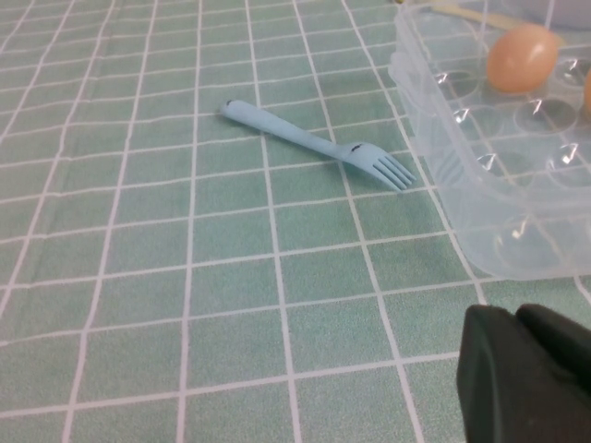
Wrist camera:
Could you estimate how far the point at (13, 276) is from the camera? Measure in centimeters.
32.8 centimeters

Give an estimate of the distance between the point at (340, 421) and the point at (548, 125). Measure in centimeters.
25.9 centimeters

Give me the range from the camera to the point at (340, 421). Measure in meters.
0.238 meters

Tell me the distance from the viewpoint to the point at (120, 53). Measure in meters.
0.545 meters

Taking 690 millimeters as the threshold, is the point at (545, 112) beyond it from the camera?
nope

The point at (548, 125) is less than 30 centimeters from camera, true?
nope

